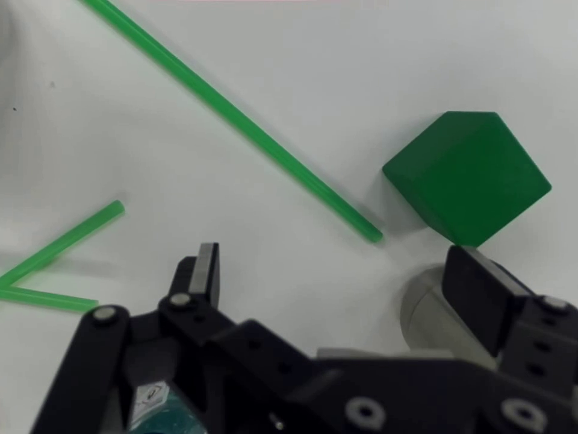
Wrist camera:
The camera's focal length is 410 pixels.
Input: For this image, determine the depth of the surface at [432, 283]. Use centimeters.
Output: 25.7 centimeters
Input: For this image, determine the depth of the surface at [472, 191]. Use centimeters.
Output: 21.0 centimeters
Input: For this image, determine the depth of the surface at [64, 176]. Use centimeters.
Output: 23.8 centimeters
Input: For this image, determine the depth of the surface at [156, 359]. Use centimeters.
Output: 10.7 centimeters
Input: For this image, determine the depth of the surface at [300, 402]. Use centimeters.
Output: 7.2 centimeters
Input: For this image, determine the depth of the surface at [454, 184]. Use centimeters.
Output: 20.9 centimeters
